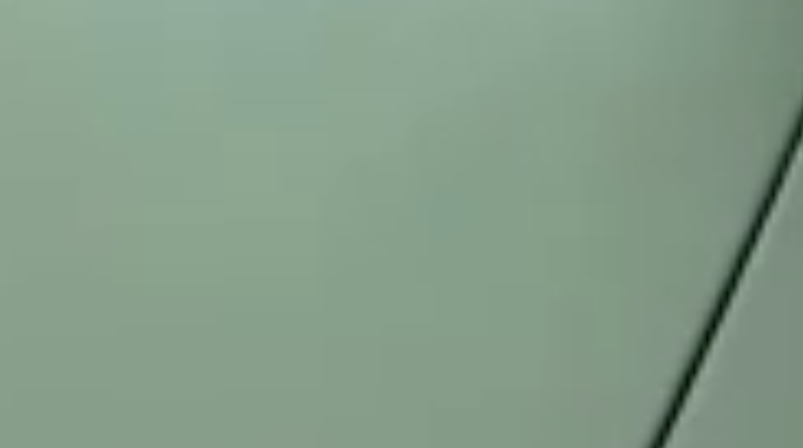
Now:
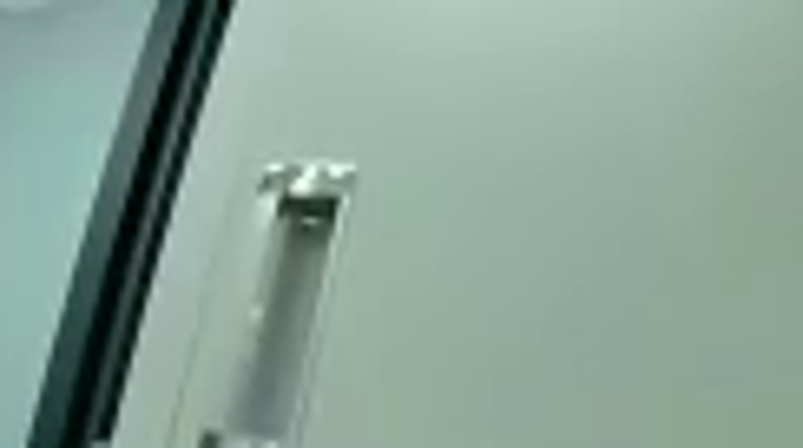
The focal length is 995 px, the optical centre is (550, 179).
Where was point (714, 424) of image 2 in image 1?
[370, 57]
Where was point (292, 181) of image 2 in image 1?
out of view
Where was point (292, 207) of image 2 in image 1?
out of view
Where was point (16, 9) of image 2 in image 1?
out of view
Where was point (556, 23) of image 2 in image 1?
out of view
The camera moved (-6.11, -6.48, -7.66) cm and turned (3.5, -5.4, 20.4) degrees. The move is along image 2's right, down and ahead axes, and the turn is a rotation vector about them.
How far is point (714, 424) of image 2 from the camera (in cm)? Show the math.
Same point in image 1: (370, 57)
Lens distortion: small
Corrected for the turn = (370, 57) rotated by (-3.5, 5.4, -20.4) degrees = (444, 171)
Disparity in x = 444 - 714 = -270 px
Pixels from centre = 444 - 550 = -106 px
Depth = (focal length * move right - pixels from centre * move ahead) / disparity = (995 * (-6.11) - (-106) * (-7.66)) / (-270) = (-6079.45 - 811.96) / (-270) = -6891.41 / (-270) = 25.5 cm
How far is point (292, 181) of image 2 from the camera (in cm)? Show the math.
Same point in image 1: out of view, so can't triangulate
Estimated depth: about 34.7 cm
